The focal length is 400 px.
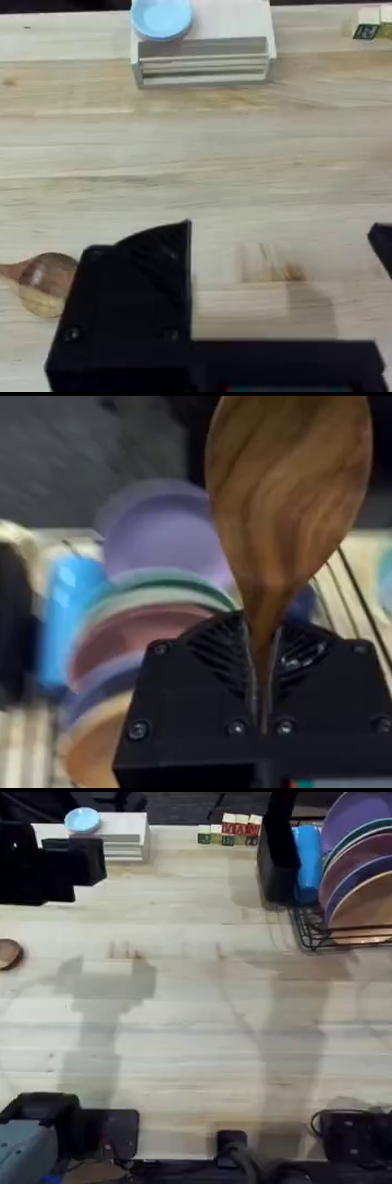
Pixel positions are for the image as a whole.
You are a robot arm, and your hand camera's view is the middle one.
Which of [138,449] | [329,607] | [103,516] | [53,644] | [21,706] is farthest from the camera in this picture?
[138,449]

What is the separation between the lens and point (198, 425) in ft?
5.098

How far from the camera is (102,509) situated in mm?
1883

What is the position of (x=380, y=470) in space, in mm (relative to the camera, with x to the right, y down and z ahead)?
(720, -478, 1467)

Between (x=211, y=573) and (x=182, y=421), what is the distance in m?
1.210

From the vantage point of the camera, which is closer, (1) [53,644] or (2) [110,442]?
(1) [53,644]

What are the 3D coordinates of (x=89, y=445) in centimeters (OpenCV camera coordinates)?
(-52.8, -74.4, 211.4)

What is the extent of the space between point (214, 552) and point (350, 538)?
11.38 inches

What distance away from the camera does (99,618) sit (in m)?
0.376

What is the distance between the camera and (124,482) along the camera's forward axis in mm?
1987

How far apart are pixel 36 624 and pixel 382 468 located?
55.65 inches

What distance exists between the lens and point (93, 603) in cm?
40.0

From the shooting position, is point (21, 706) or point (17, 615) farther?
point (21, 706)

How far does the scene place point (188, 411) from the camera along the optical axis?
1.517 metres

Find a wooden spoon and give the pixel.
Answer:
(284,499)

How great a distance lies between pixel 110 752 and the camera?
40.2cm

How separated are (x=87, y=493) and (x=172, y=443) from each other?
0.560m

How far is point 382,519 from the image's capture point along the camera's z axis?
4.298ft

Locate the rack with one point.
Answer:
[377,631]
